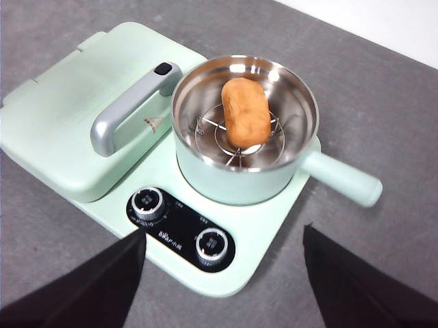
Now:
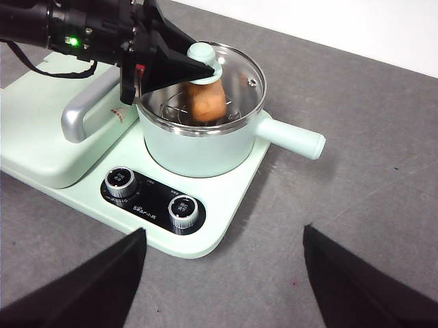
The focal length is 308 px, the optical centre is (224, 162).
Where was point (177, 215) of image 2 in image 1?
[205, 251]
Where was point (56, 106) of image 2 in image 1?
[87, 109]
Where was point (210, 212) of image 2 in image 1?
[240, 248]
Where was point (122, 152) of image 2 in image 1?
[152, 166]
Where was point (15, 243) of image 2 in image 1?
[36, 249]
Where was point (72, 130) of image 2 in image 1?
[101, 144]
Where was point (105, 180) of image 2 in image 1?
[131, 199]
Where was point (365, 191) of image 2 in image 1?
[413, 234]
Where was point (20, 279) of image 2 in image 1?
hidden
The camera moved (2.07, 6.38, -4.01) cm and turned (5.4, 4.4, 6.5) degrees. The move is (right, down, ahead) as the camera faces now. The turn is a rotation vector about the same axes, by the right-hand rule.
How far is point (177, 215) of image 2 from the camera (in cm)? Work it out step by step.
Match in image 1: (205, 251)
Lens distortion: small
Without the rotation = (205, 251) rotated by (-5.4, -4.4, -6.5) degrees = (192, 287)
Parallax in y = 287 - 215 = 72 px
Pixels from centre = 287 - 162 = 125 px
Depth = (focal length · move down - pixels from centre · move ahead) / parallax = (308 · 6.38 - 125 · (-4.01)) / 72 = (1965.04 - (-501.25)) / 72 = 2466.29 / 72 = 34.3 cm
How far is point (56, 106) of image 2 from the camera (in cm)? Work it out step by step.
Match in image 1: (87, 109)
Lens distortion: small
Without the rotation = (87, 109) rotated by (-5.4, -4.4, -6.5) degrees = (55, 155)
Parallax in y = 155 - 106 = 49 px
Pixels from centre = 155 - 162 = -7 px
Depth = (focal length · move down - pixels from centre · move ahead) / parallax = (308 · 6.38 - (-7) · (-4.01)) / 49 = (1965.04 - 28.07) / 49 = 1936.97 / 49 = 39.5 cm
